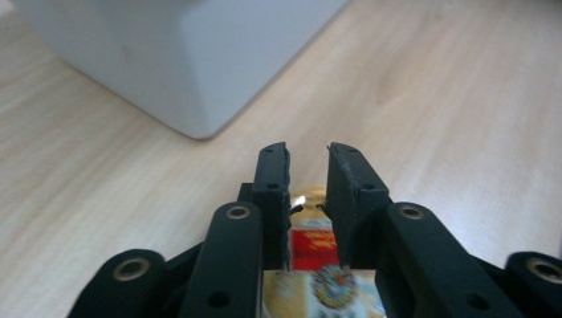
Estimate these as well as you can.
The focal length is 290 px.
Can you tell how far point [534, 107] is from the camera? 8.2 in.
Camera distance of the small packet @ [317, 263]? 4.7 in.
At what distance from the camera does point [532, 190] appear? 6.8 in.
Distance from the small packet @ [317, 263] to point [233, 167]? 3.1 in.
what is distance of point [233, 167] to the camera 6.8 in.
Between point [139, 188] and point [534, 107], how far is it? 10.9 in.
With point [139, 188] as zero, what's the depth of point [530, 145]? 1.1 in.
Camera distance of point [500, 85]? 8.7 in.
